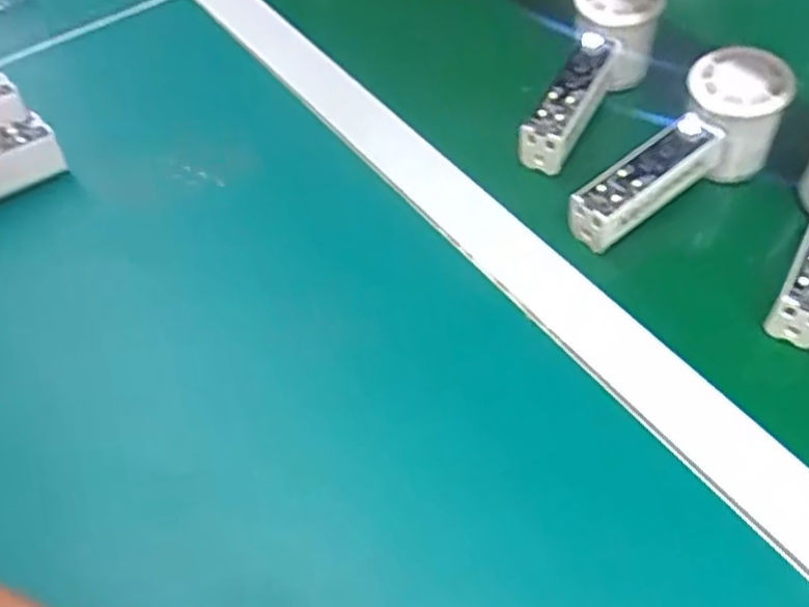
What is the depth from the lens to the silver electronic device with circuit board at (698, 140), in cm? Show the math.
Edges: (778, 57), (595, 254)
Actual size across the line of sight ≈ 15.7 cm
Size in pixels = √((778 - 595)² + (254 - 57)²) = 269 px
Focal length ≈ 730 px
Distance = focal length · actual size / size in pixels = 730 · 15.7 / 269 = 42.6 cm
